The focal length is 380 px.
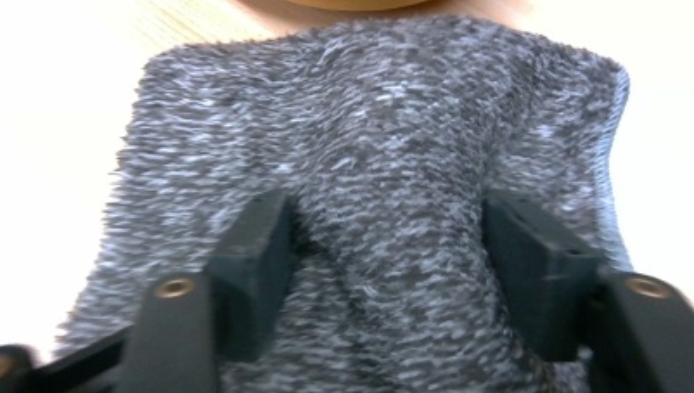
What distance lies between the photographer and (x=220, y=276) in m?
0.068

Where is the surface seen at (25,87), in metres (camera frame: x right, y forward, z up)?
(-0.118, 0.138, 0.040)

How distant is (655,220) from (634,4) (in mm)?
91

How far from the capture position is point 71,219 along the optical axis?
0.388 feet

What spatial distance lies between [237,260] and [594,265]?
0.064 metres

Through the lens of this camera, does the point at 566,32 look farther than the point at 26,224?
Yes

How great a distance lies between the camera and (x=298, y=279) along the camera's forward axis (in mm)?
92

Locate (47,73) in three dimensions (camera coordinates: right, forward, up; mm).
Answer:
(-112, 141, 46)

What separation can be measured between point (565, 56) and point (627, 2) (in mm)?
58

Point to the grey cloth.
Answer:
(378,130)

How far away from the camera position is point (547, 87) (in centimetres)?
11.4

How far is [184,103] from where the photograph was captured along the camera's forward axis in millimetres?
119

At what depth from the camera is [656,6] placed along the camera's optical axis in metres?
0.144

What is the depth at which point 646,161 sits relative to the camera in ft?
0.394

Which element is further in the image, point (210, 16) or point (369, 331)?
point (210, 16)

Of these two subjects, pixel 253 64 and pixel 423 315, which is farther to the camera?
pixel 253 64

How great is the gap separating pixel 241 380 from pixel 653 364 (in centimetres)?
7.5

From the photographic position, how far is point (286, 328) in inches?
3.44
